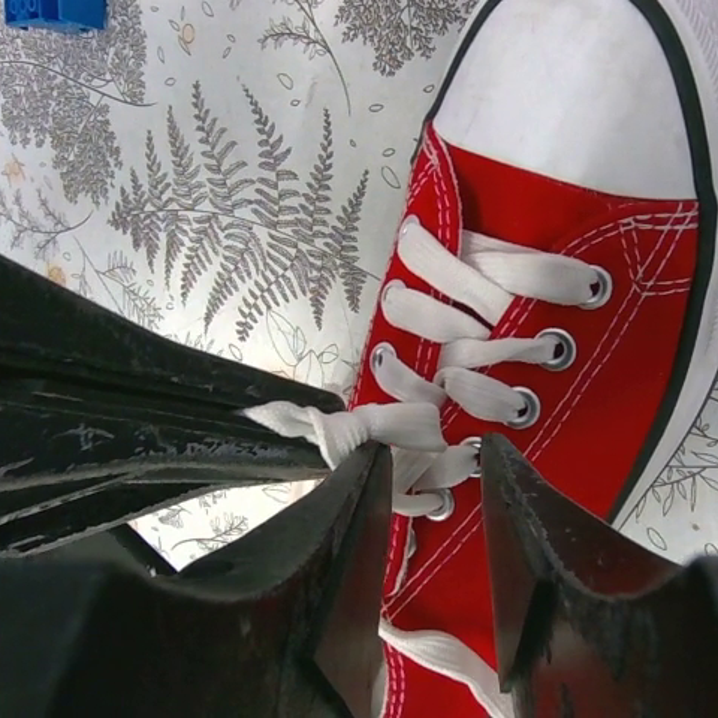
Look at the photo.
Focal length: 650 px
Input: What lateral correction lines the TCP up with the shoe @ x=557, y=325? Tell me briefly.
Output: 1.1 inches right, approximately.
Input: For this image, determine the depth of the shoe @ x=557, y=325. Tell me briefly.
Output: 5.8 inches, roughly.
